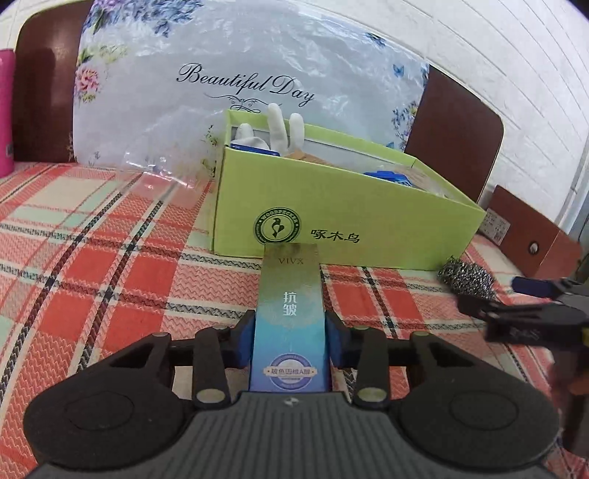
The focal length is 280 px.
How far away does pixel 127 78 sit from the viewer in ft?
0.810

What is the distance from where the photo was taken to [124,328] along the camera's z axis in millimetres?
134

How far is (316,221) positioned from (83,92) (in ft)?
1.146

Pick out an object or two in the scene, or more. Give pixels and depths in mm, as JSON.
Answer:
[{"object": "white glove", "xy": [274, 131], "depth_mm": 291}, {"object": "long blue-to-gold carton", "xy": [290, 294], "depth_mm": 150}, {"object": "green box", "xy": [387, 228], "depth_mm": 227}, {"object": "floral plastic sheet", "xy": [220, 81], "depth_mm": 278}]

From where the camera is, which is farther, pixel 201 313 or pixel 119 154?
pixel 119 154

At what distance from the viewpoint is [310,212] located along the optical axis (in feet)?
0.663

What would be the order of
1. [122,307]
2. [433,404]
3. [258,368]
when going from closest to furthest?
[433,404] < [258,368] < [122,307]

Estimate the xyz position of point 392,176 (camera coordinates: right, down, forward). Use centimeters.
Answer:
(10.0, -7.2, 25.0)

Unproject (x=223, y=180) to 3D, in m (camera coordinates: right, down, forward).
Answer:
(-0.044, -0.046, 0.172)

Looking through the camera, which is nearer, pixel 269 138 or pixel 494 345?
pixel 494 345

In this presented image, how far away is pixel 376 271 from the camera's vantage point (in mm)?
252

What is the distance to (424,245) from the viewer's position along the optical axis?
9.87 inches

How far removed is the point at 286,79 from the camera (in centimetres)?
28.9

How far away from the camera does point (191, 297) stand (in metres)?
0.169

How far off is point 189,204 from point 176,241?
0.063m

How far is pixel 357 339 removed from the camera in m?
0.103

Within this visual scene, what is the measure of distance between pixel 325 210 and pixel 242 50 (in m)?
0.231

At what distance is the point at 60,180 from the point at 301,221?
295mm
